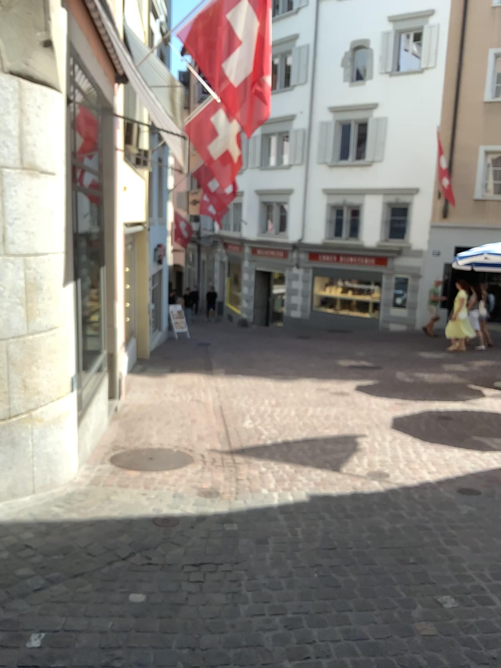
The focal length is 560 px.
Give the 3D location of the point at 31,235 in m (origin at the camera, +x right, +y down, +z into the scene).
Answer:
(-1.39, -0.61, 3.55)

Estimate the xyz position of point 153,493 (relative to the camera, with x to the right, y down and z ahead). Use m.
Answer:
(-0.69, 1.14, 3.98)

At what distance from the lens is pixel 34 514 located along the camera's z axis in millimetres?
3441

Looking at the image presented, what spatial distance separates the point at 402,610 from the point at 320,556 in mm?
613

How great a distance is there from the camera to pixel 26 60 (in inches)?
129

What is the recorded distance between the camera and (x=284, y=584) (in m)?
2.80

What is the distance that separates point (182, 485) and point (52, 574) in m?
1.43

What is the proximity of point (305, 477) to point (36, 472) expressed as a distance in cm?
198

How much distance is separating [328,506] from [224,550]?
973 mm

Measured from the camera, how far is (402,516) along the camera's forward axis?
367cm

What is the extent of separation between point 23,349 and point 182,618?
1.92 meters

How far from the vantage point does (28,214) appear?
349cm

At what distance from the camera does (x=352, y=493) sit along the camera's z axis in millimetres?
4105

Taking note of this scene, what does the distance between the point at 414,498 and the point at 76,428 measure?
2.55 metres

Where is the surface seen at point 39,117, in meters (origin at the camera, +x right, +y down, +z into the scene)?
(-1.30, -1.31, 3.44)

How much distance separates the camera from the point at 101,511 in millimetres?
3592

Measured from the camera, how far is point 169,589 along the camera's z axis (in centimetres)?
273

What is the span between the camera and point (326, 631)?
7.95ft
